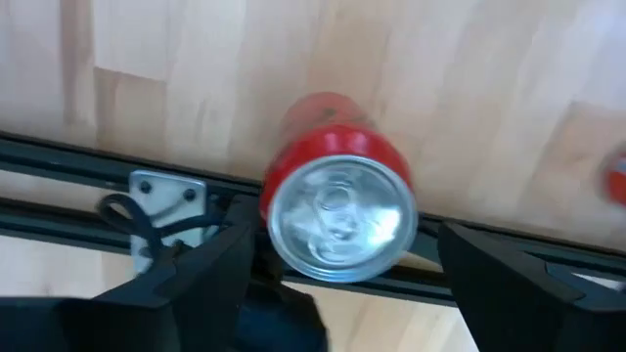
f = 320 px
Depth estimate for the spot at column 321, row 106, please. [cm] approximately 22.4 centimetres
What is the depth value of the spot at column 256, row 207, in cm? approximately 20.8 centimetres
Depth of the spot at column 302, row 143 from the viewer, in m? approximately 0.124 metres
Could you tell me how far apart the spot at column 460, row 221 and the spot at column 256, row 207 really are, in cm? approximately 17.1 centimetres
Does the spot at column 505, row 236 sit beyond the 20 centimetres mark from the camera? yes
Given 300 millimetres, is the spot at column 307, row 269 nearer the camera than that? yes
